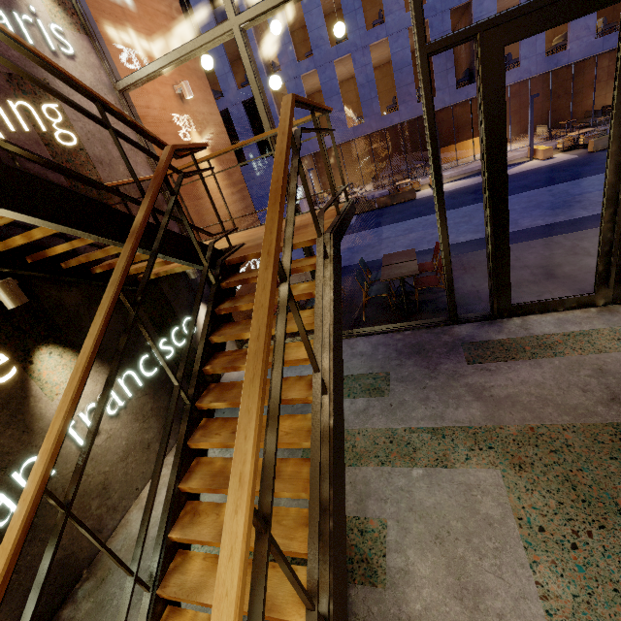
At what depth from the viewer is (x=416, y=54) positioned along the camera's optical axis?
3.49m

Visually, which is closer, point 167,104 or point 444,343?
point 444,343

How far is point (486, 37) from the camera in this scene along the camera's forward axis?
3.29 m

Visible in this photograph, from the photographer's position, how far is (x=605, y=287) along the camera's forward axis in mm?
4203

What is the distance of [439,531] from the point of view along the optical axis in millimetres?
2545

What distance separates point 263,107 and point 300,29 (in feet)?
83.4

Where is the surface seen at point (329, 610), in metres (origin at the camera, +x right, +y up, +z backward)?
(0.10, -1.58, -1.64)

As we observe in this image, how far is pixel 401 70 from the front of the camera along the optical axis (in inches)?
662

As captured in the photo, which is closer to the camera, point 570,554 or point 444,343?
point 570,554

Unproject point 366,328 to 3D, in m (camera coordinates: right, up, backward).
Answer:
(0.99, -0.32, -5.52)

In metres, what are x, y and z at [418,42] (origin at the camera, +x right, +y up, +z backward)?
(1.19, 2.95, -3.41)

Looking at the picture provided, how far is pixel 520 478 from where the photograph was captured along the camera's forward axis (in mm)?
2707

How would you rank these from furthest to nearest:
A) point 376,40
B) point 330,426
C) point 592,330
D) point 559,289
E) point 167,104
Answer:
point 376,40 → point 167,104 → point 559,289 → point 592,330 → point 330,426

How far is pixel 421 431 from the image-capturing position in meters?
3.42

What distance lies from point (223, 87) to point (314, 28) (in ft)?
20.5

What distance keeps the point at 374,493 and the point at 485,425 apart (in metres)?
1.37

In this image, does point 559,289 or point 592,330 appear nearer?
point 592,330

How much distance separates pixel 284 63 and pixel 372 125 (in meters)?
6.10

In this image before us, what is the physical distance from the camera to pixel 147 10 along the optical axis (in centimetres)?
528

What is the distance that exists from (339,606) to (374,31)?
22.0 meters

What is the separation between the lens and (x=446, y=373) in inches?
160

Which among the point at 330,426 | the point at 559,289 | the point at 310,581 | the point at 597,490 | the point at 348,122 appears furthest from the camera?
the point at 348,122

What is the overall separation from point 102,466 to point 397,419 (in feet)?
11.1
